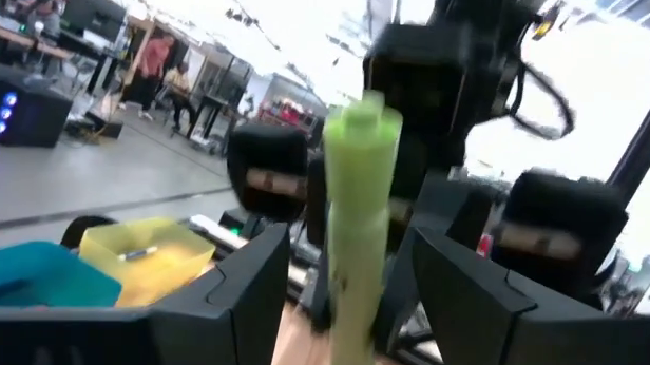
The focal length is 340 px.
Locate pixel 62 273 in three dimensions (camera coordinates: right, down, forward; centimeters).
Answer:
(-32.6, 11.4, 42.1)

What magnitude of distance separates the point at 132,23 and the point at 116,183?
2576mm

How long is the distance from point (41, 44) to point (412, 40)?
4.40 meters

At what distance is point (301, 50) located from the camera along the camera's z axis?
4.74 meters

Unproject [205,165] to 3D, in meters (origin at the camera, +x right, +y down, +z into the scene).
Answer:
(-1.794, -0.261, 5.123)

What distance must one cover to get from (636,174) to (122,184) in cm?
355.4

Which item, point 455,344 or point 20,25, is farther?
point 20,25

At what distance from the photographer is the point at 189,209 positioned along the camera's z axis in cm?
332.9

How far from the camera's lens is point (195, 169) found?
482.2 cm

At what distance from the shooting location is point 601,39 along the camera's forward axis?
10.210 feet

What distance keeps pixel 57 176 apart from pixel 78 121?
138.1cm

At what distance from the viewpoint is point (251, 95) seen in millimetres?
4929

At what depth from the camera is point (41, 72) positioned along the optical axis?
138.28 inches

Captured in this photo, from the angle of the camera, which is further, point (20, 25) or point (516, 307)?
point (20, 25)

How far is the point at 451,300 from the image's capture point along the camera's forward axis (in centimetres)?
8.1

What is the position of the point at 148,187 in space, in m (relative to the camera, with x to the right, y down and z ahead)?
(-1.766, 0.047, 3.406)

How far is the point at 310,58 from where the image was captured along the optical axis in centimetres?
475.6

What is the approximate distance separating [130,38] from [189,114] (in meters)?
1.21

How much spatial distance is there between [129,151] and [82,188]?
1.60 metres

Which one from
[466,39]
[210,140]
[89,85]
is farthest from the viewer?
[210,140]

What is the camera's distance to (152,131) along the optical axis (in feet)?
16.83

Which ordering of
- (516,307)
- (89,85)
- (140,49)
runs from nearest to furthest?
(516,307) < (89,85) < (140,49)

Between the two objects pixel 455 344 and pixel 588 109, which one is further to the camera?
pixel 588 109
